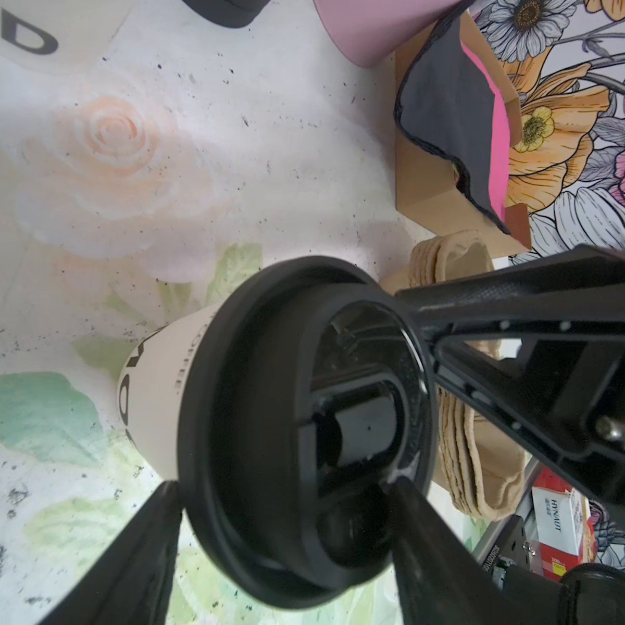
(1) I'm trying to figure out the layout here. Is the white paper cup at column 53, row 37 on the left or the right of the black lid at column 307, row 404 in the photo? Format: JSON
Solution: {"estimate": "left"}
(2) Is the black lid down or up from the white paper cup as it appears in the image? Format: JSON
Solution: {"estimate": "down"}
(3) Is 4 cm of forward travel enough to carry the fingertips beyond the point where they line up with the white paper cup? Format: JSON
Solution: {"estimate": false}
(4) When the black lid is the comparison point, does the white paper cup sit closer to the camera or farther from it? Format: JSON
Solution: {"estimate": "farther"}
